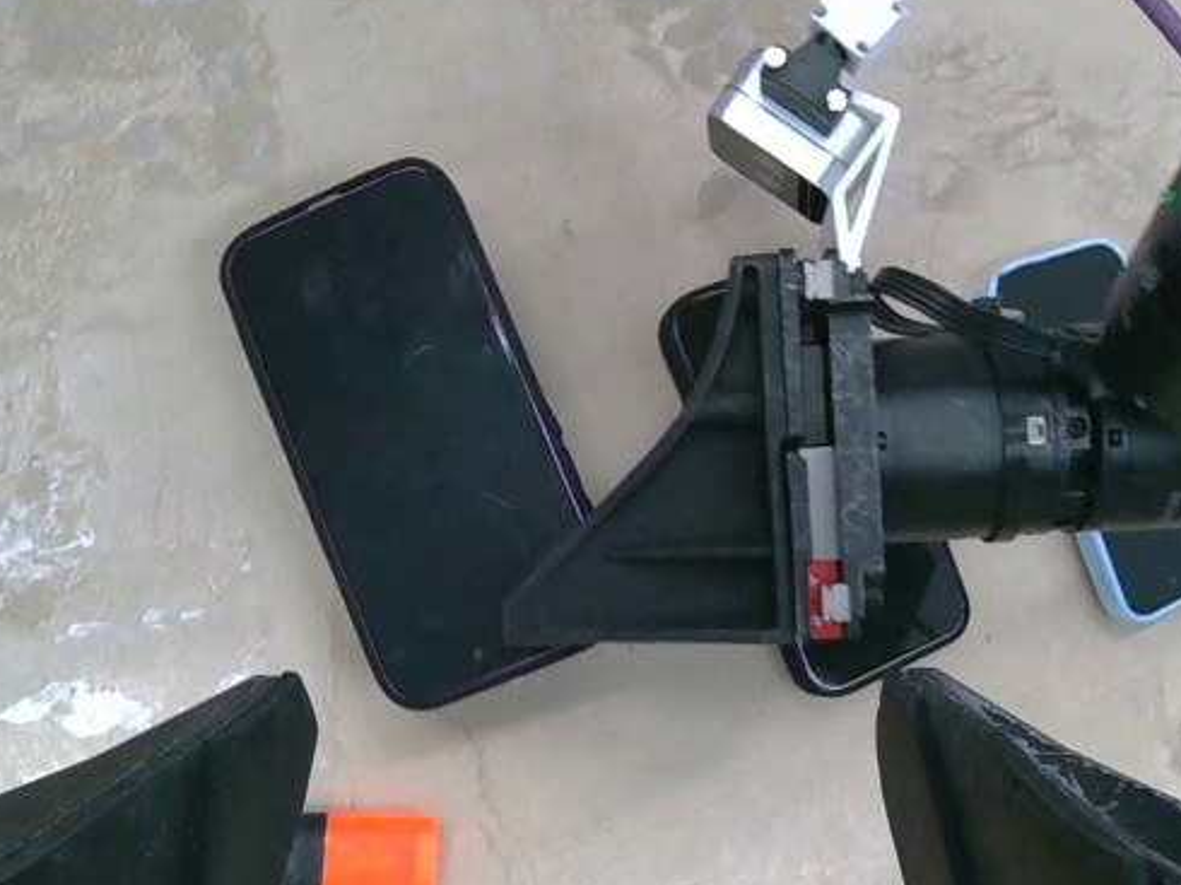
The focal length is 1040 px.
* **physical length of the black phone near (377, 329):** 0.166 m.
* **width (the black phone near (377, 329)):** 0.082 m.
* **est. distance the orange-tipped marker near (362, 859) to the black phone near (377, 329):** 0.162 m.
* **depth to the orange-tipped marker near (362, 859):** 0.298 m.
